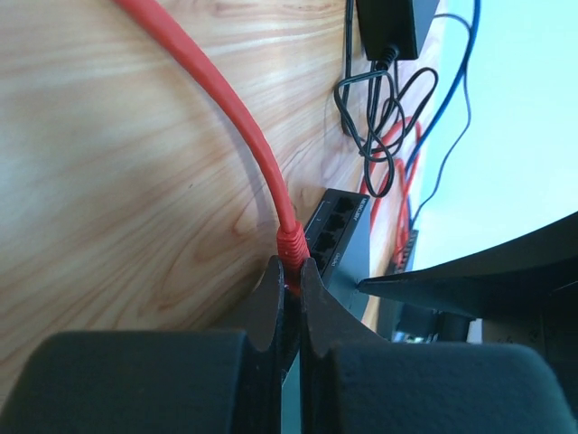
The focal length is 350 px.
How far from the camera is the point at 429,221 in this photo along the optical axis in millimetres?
866

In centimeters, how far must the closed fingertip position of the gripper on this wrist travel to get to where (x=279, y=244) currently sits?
1.5

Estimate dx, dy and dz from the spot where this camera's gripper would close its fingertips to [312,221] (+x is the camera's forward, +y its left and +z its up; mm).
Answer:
(36, -10, 19)

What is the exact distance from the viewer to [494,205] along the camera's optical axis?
2.527 ft

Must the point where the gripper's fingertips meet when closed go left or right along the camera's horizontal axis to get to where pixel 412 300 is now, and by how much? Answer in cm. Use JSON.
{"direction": "right", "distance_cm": 7.1}

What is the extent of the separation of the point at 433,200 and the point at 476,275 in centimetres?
70.0

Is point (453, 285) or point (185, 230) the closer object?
point (185, 230)

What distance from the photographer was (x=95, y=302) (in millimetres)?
78

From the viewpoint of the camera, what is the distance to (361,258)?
0.205 metres

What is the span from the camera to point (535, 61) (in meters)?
0.597

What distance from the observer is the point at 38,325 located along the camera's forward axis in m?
0.068

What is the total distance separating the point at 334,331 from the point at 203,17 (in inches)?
3.35

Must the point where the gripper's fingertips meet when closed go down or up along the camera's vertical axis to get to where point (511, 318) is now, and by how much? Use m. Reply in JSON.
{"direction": "down", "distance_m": 0.032}

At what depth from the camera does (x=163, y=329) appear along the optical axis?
0.330 ft

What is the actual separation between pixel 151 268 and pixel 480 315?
7.53 inches

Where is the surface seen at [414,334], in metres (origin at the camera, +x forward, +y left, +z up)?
(0.596, -0.203, -0.196)

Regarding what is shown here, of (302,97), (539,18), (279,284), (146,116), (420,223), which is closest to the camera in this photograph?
(146,116)

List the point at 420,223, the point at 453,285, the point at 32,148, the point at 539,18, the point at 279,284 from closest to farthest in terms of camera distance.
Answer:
1. the point at 32,148
2. the point at 279,284
3. the point at 453,285
4. the point at 539,18
5. the point at 420,223

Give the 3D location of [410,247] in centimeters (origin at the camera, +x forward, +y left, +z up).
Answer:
(54.5, -17.8, -4.3)

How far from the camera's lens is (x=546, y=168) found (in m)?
0.682

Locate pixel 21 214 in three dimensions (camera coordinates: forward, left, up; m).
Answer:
(0.061, 0.048, 0.001)

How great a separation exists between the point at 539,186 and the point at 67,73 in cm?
84.0

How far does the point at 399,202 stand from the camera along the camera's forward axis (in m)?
0.488

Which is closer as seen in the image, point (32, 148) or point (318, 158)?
point (32, 148)

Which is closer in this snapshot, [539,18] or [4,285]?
[4,285]

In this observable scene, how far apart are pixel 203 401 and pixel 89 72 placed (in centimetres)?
6.6
